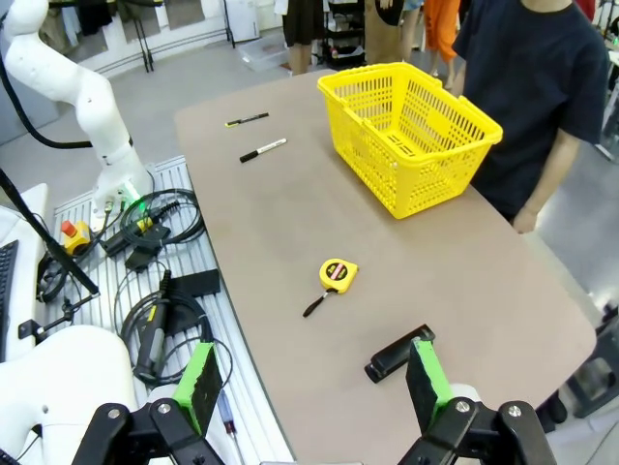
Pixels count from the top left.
the camera and pixel (561,266) less than 0.68 m apart? Answer: No.
Is there a marker in view? Answer: Yes.
Find the round yellow tape measure and give the pixel. Answer: (336,275)
